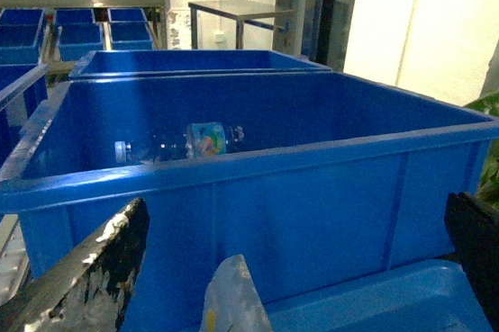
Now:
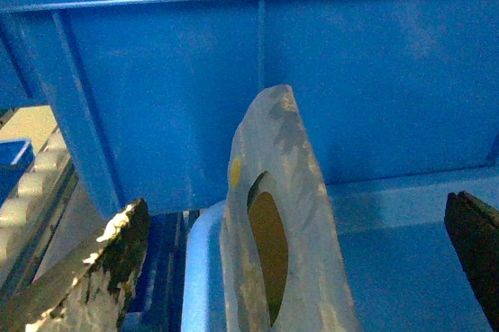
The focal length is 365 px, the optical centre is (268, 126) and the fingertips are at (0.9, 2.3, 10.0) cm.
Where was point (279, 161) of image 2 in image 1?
[244, 316]
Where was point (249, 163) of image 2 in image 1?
[221, 315]
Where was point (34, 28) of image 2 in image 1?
[40, 215]
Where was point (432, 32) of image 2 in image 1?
[331, 189]
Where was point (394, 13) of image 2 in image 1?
[305, 180]
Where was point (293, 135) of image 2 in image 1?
[250, 296]
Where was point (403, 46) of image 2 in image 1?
[313, 200]
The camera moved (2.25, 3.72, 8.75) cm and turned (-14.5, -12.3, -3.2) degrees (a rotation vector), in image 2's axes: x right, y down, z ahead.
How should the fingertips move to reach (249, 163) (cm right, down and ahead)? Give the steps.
In image 1: (221, 315)
Lens distortion: small
Corrected for the turn = (221, 315) rotated by (14.5, 12.3, 3.2) degrees = (294, 208)
Shift in x = 294 - 249 = 45 px
Pixels from centre = 294 - 268 = 26 px
Depth = (focal length * move right - pixels from centre * move ahead) / shift = (365 * 2.25 - 26 * 8.75) / 45 = (821.25 - 227.5) / 45 = 593.75 / 45 = 13.2 cm
Right of the camera = (x - centre x) * depth / focal length = (249 - 268) * 13.2 / 365 = -0.7 cm
Down from the camera = (y - centre y) * depth / focal length = (163 - 126) * 13.2 / 365 = 1.3 cm
Offset = (right, down, depth) - fingertips = (-0.7, 1.3, 13.2) - (0.9, 2.3, 10.0) = (-1.6, -1.0, 3.2) cm
Between the fingers? no
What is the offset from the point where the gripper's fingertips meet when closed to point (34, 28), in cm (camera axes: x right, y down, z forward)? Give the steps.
In image 1: (40, 215)
Lens distortion: small
Corrected for the turn = (40, 215) rotated by (14.5, 12.3, 3.2) degrees = (140, 107)
Shift in x = 140 - 34 = 106 px
Pixels from centre = 140 - 268 = -128 px
Depth = (focal length * move right - pixels from centre * move ahead) / shift = (365 * 2.25 - (-128) * 8.75) / 106 = (821.25 - (-1120)) / 106 = 1941.25 / 106 = 18.3 cm
Right of the camera = (x - centre x) * depth / focal length = (34 - 268) * 18.3 / 365 = -11.7 cm
Down from the camera = (y - centre y) * depth / focal length = (28 - 126) * 18.3 / 365 = -4.9 cm
Offset = (right, down, depth) - fingertips = (-11.7, -4.9, 18.3) - (0.9, 2.3, 10.0) = (-12.6, -7.2, 8.3) cm
Between the fingers? no
